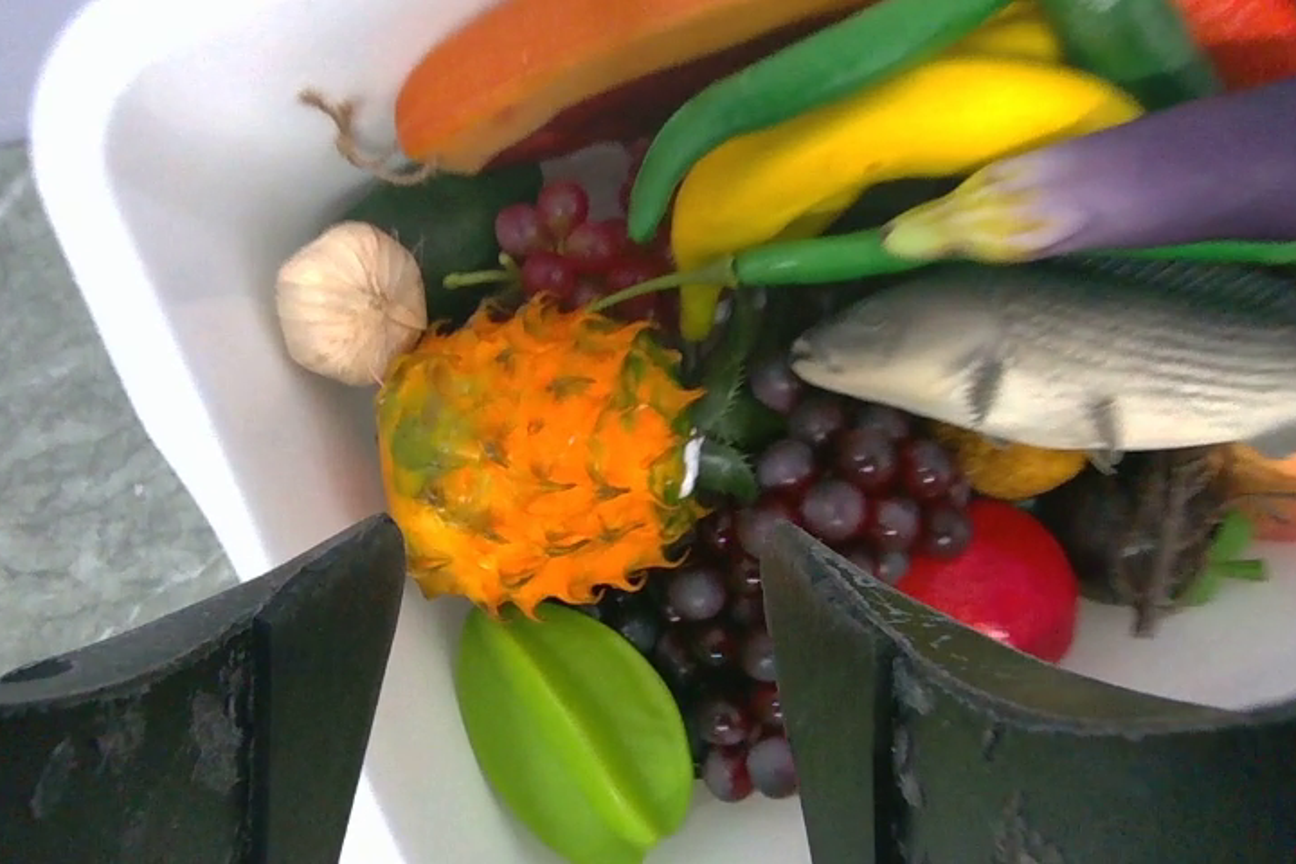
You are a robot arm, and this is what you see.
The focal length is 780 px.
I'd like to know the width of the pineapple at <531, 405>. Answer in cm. 9.2
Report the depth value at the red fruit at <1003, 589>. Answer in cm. 25.4
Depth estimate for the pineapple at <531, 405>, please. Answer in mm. 221
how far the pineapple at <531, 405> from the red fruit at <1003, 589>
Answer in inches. 6.5
